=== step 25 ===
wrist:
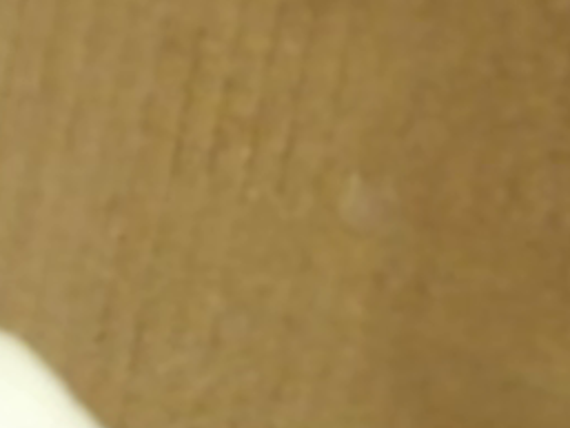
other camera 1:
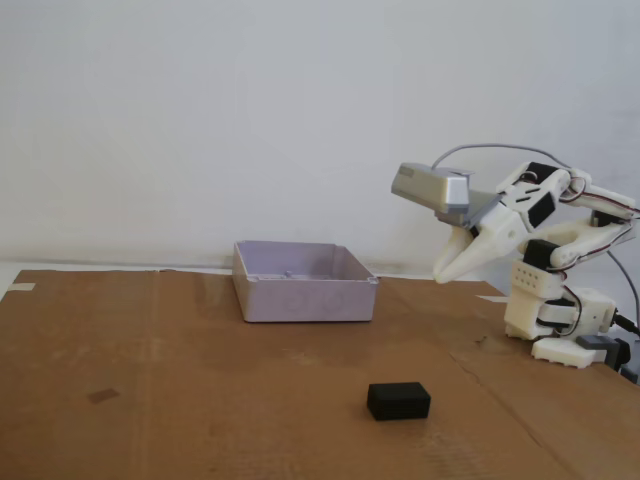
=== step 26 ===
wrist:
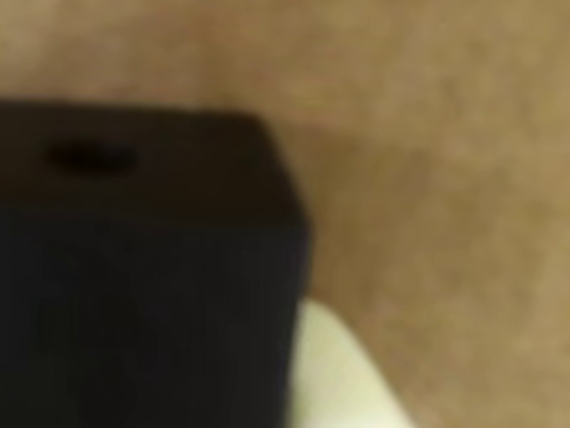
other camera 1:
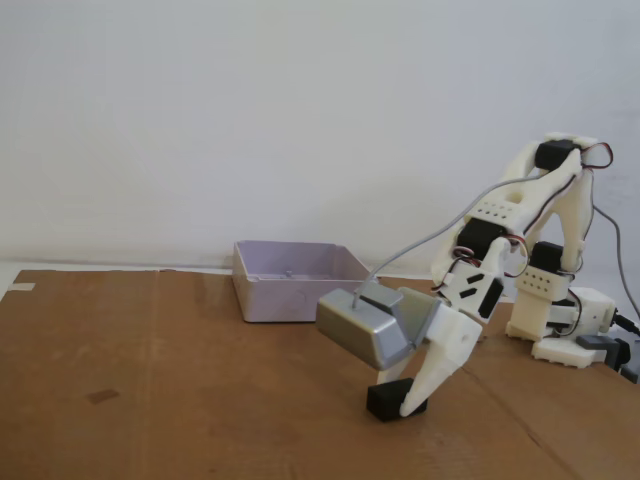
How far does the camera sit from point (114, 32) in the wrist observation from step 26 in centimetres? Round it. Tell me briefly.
About 11 centimeters from the camera.
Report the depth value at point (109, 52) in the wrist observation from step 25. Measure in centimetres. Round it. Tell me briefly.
Close to 24 centimeters.
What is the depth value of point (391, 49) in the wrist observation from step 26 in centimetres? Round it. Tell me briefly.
Somewhere near 11 centimeters.
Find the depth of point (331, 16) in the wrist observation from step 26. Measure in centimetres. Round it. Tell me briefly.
Roughly 10 centimeters.
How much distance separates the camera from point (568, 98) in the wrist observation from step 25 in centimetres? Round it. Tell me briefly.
Roughly 25 centimeters.
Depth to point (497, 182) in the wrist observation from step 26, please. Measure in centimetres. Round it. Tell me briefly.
It's about 11 centimeters away.
